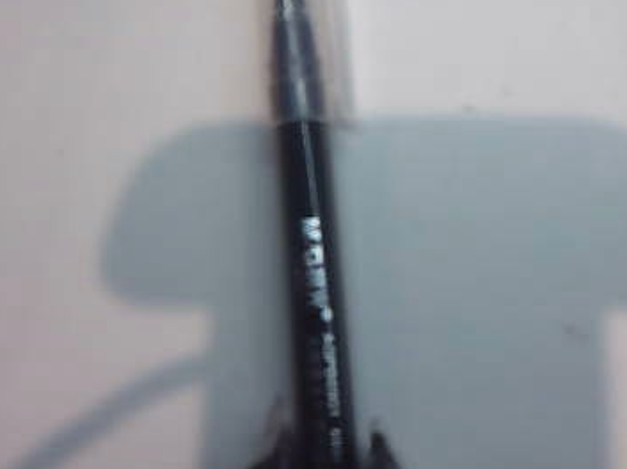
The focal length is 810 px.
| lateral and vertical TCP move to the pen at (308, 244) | Left by 0.4 cm, up by 1.1 cm |
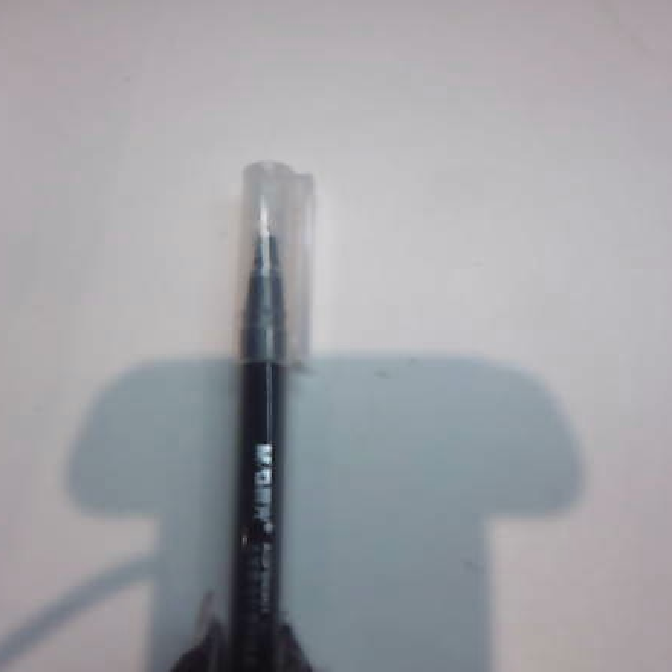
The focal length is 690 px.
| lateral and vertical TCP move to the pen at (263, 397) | Right by 0.1 cm, up by 1.7 cm |
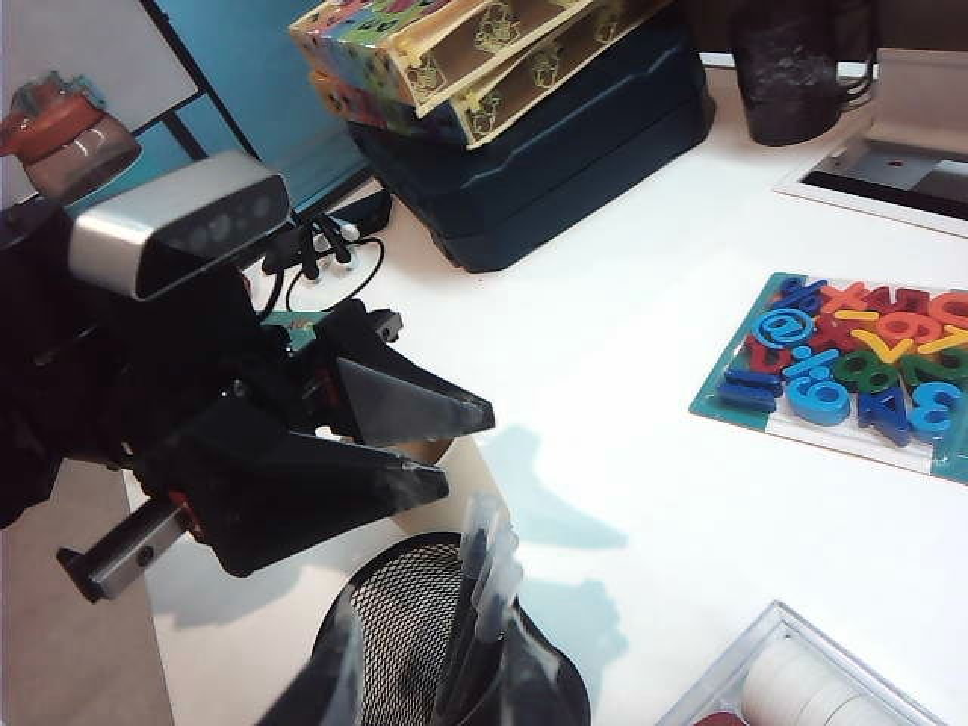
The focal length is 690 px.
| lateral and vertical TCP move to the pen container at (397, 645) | Left by 3.7 cm, down by 18.9 cm |
